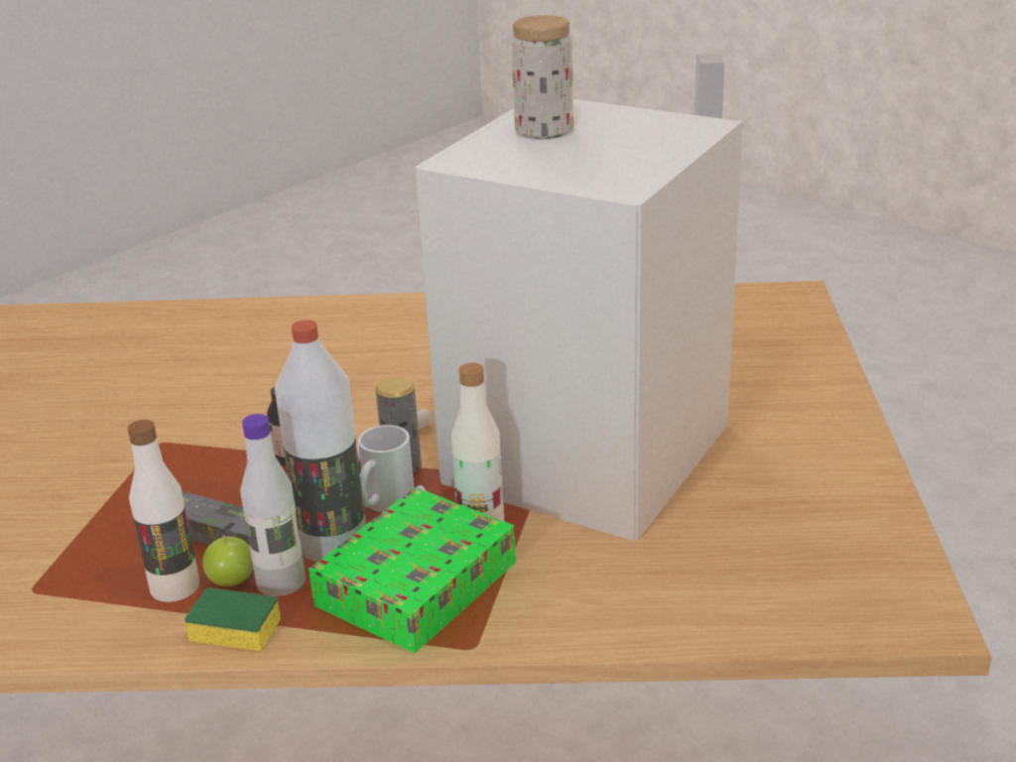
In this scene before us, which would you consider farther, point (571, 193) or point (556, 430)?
point (556, 430)

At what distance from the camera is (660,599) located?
1.536 metres

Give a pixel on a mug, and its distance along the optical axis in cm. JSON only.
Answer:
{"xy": [385, 466], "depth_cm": 167.8}

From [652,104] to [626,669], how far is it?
12.005 feet

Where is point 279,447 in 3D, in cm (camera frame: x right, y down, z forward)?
(-31.9, 9.3, 180.9)

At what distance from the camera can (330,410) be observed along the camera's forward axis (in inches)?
59.98

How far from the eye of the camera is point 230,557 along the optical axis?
1561 mm

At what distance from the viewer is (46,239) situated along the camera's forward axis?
13.615ft

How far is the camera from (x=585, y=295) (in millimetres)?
1502

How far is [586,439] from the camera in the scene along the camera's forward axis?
1600mm

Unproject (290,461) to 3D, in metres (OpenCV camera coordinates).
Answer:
(-0.263, 0.098, 1.567)

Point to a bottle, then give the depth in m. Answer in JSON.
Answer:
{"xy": [319, 444], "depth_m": 1.538}

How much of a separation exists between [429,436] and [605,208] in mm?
562

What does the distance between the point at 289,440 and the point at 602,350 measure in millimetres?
388

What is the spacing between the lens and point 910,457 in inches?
121.85

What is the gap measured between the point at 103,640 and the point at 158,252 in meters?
3.012

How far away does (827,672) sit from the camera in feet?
4.740

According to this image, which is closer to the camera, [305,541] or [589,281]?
[589,281]

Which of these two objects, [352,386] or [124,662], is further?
[352,386]
